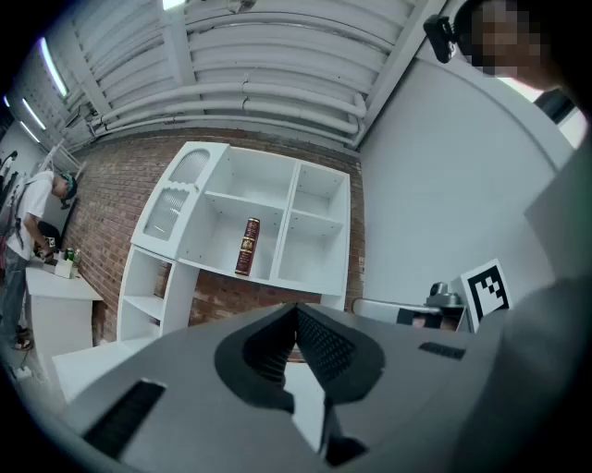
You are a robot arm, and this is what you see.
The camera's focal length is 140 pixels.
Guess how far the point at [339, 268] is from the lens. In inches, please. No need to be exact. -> 24 inches
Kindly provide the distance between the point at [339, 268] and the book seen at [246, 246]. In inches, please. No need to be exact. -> 16 inches
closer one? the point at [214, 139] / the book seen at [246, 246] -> the book seen at [246, 246]
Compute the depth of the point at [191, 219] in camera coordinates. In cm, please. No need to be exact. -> 51 centimetres
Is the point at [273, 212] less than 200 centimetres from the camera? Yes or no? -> yes
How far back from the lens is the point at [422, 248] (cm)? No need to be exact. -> 52 centimetres
